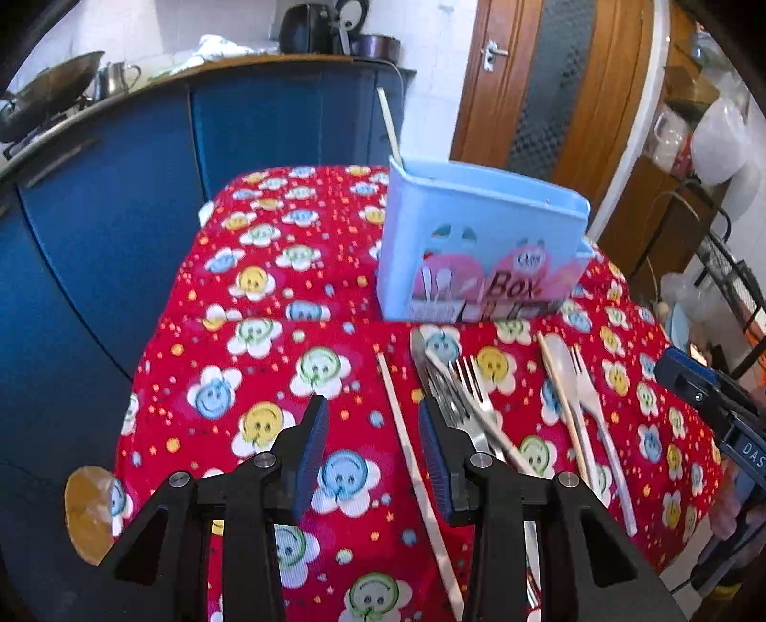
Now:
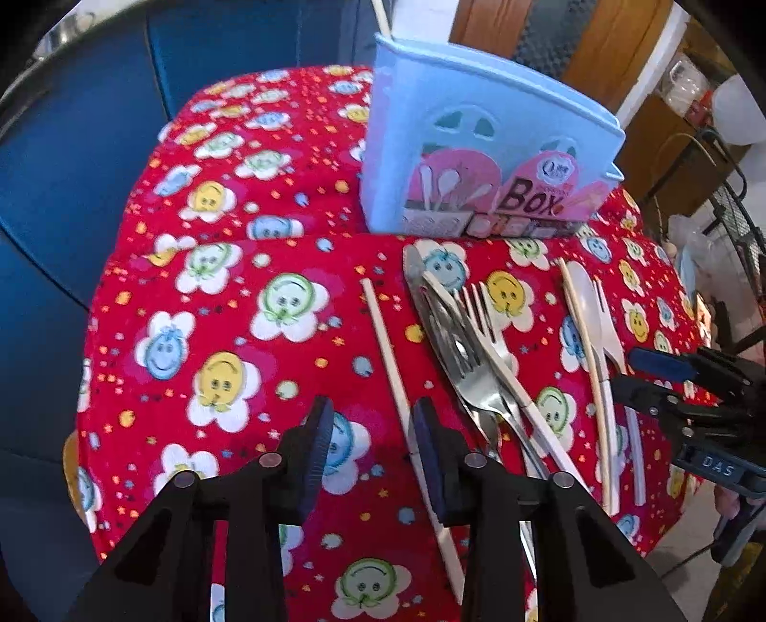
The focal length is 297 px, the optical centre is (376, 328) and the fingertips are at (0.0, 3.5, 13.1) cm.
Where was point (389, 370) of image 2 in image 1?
[397, 422]
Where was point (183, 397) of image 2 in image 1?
[228, 433]
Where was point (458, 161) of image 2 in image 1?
[450, 262]
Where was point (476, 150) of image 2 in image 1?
[462, 253]
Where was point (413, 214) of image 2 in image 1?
[418, 305]
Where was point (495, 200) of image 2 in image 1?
[481, 290]
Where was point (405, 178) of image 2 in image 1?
[411, 277]
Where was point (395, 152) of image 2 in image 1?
[403, 258]
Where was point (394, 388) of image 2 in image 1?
[400, 436]
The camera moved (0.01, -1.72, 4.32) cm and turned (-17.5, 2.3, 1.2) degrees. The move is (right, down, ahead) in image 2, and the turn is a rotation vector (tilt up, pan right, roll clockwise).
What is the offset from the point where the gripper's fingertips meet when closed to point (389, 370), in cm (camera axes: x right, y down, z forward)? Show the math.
Same point in image 1: (397, 422)
Lens distortion: too large to triangulate
Depth ≈ 13.6 cm
Right of the camera = (x - centre x) × depth / focal length = (389 - 376) × 13.6 / 297 = 0.6 cm
Down from the camera = (y - centre y) × depth / focal length = (370 - 328) × 13.6 / 297 = 1.9 cm
From the fingertips = (right, down, depth) - fingertips = (0.6, 1.9, 13.6) - (0.0, 3.5, 13.1) = (0.6, -1.6, 0.5) cm
Would closing now pinch that exact spot? maybe
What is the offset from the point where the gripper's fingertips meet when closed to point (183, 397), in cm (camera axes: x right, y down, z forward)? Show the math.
Same point in image 1: (228, 433)
Lens distortion: too large to triangulate
Depth ≈ 12.1 cm
Right of the camera ≈ -9.5 cm
Down from the camera ≈ 3.4 cm
From the fingertips = (right, down, depth) - fingertips = (-9.5, 3.4, 12.1) - (0.0, 3.5, 13.1) = (-9.5, -0.1, -1.0) cm
Would closing now pinch that exact spot? no
